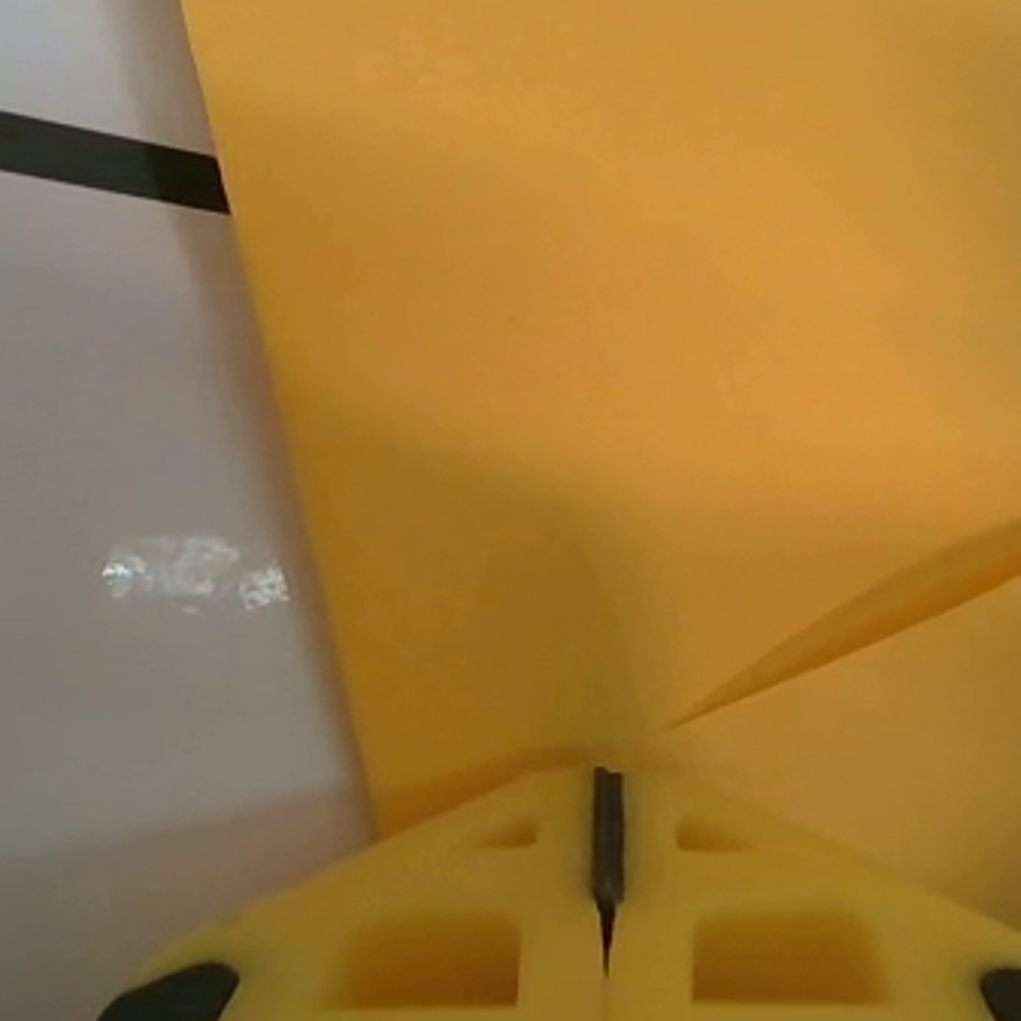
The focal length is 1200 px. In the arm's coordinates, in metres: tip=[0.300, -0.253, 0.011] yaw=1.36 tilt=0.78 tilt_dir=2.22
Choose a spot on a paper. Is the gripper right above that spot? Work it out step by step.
Paper: at (722, 413)
Spot straight below the gripper: (583, 823)
Gap right in the picture ≈ 0.013 m
Gap up in the picture ≈ 0.034 m
Picture right, in the arm's axes = (cos(yaw), sin(yaw)) = (cos(1.36), sin(1.36)) = (0.209, 0.978)
Picture up, in the arm's axes = (-sin(yaw), cos(yaw)) = (-0.978, 0.209)
Move = gap right × picture right + gap up × picture up = 0.013 × (0.209, 0.978) + 0.034 × (-0.978, 0.209) = (-0.031, 0.020) m
New position = tip + move = (0.300, -0.253) + (-0.031, 0.020) = (0.269, -0.233) m
Distance to move = √((-0.031)² + 0.020²) = 0.037 m
Lined up (within 0.02 m)? 0.037 ≥ 0.02, so no
